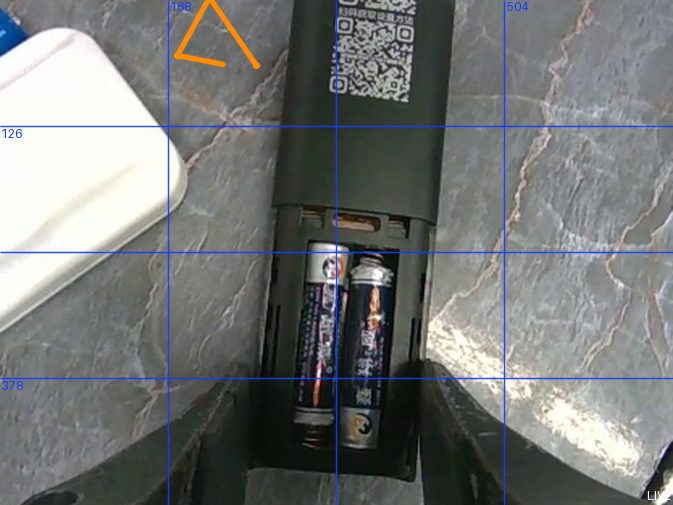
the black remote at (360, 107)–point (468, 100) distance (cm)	3.5
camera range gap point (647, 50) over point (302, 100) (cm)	2.5
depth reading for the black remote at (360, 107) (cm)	14.9
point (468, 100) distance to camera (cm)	16.8
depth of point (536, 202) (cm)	16.4
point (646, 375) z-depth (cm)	15.9
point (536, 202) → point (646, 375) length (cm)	5.3
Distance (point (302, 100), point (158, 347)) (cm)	6.7
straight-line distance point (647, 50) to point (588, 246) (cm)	5.7
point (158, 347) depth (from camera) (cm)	15.1
